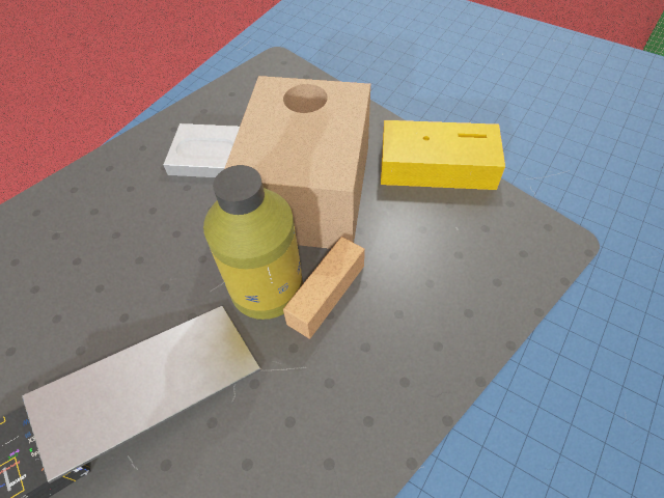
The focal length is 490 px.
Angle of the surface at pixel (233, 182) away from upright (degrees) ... 90
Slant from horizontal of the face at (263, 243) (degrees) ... 56
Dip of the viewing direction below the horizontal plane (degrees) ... 56
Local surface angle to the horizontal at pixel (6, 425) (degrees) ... 0
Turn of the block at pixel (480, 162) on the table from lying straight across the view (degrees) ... 5
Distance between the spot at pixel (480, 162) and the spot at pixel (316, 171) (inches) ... 6
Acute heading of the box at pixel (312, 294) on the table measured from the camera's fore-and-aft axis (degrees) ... 37
